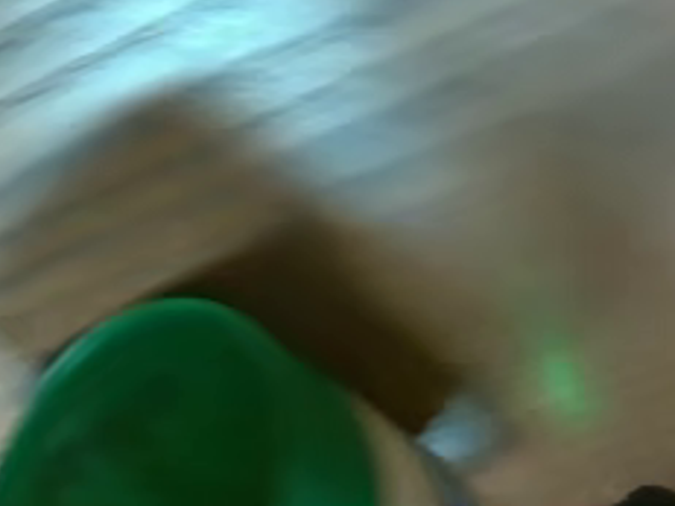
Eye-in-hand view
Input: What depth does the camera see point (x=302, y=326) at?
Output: About 17.4 cm.
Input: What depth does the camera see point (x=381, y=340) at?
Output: About 18.0 cm.
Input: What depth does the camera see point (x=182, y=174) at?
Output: About 14.2 cm.
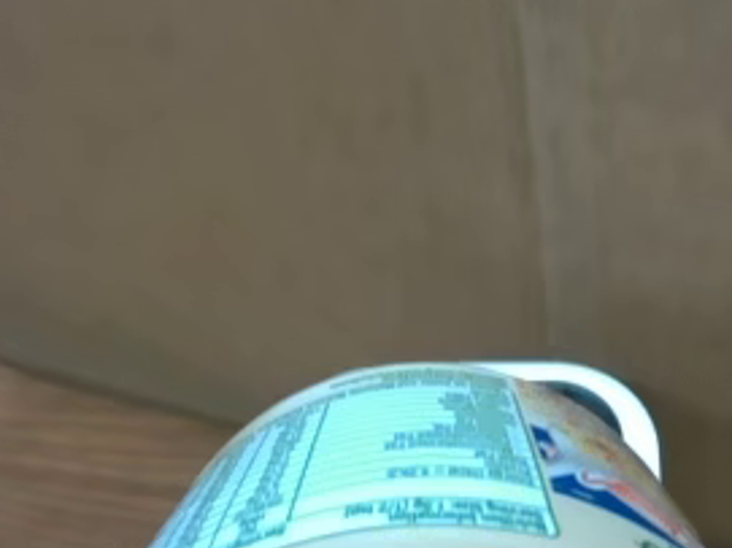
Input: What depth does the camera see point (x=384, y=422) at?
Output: About 9.3 cm.
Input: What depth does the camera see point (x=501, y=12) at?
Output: About 19.0 cm.
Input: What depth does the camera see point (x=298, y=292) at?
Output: About 28.8 cm.
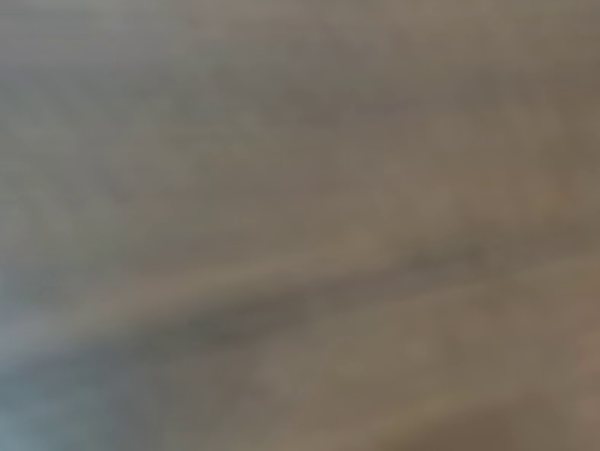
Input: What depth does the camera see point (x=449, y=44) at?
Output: About 20.9 cm.
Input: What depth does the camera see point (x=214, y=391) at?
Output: About 20.9 cm.
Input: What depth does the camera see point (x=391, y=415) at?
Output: About 23.0 cm.
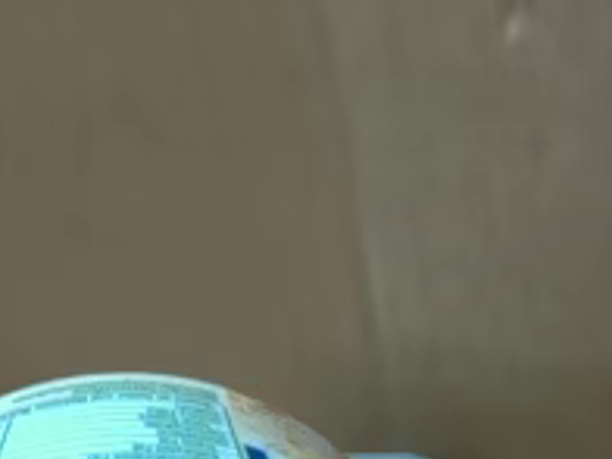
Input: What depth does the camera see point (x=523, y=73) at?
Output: About 24.4 cm.
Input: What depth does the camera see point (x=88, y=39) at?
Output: About 29.1 cm.
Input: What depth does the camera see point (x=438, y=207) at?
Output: About 28.0 cm.
